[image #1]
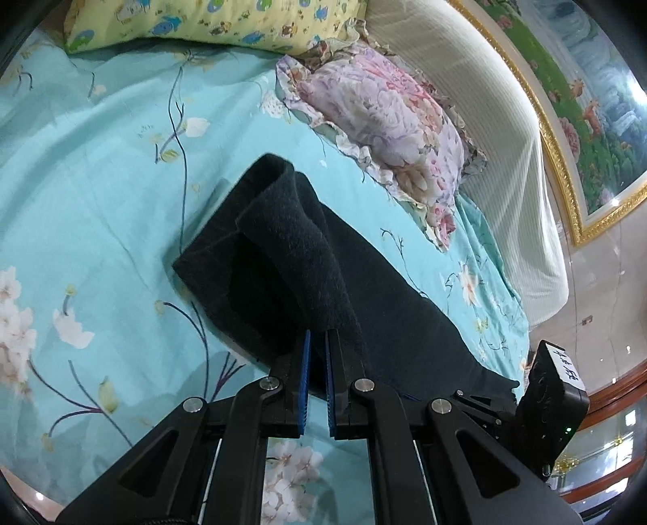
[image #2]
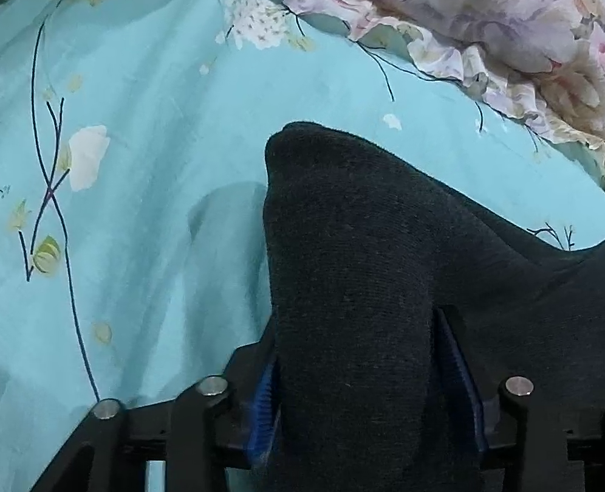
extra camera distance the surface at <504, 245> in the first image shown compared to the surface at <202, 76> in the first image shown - 42.1 cm
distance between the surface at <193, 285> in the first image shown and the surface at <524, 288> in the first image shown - 101.6 cm
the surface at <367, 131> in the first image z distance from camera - 35.3 cm
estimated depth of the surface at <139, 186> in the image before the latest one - 13.1 cm
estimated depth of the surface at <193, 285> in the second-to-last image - 13.2 cm
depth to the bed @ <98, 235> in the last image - 13.3 cm
